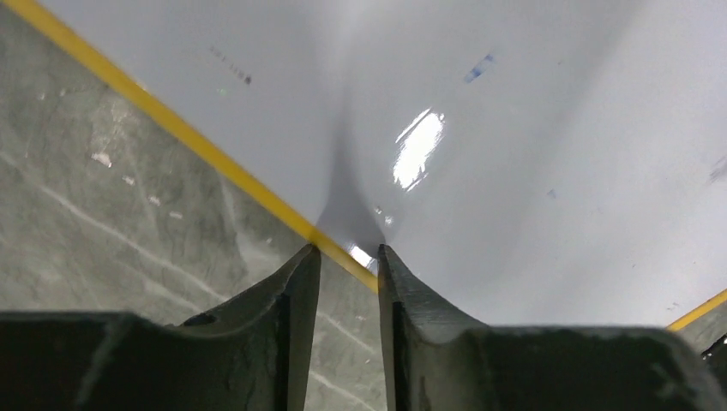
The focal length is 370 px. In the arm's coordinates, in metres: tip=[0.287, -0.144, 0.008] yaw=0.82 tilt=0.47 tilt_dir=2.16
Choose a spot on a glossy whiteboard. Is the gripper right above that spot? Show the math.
Glossy whiteboard: pixel (490, 133)
Spot straight below the gripper: (347, 248)
Gap right in the image ≈ 0.053 m
Gap up in the image ≈ 0.047 m
Image right, in the arm's axes = (cos(yaw), sin(yaw)) = (cos(0.82), sin(0.82)) = (0.682, 0.731)
Image up, in the arm's axes = (-sin(yaw), cos(yaw)) = (-0.731, 0.682)
Move = gap right × image right + gap up × image up = 0.053 × (0.682, 0.731) + 0.047 × (-0.731, 0.682) = (0.002, 0.071) m
Goal = tip + move = (0.287, -0.144) + (0.002, 0.071) = (0.289, -0.073) m
Length of the move = √(0.002² + 0.071²) = 0.071 m
Lined up (within 0.02 m)? 0.071 ≥ 0.02, so no
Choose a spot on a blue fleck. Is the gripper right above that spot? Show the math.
Blue fleck: pixel (488, 60)
Spot straight below the gripper: (347, 248)
Gap right in the image ≈ 0.048 m
Gap up in the image ≈ 0.072 m
Image right, in the arm's axes = (cos(yaw), sin(yaw)) = (cos(0.82), sin(0.82)) = (0.682, 0.731)
Image up, in the arm's axes = (-sin(yaw), cos(yaw)) = (-0.731, 0.682)
Move = gap right × image right + gap up × image up = 0.048 × (0.682, 0.731) + 0.072 × (-0.731, 0.682) = (-0.020, 0.084) m
Goal = tip + move = (0.287, -0.144) + (-0.020, 0.084) = (0.267, -0.060) m
Length of the move = √((-0.020)² + 0.084²) = 0.086 m
Lined up (within 0.02 m)? 0.086 ≥ 0.02, so no
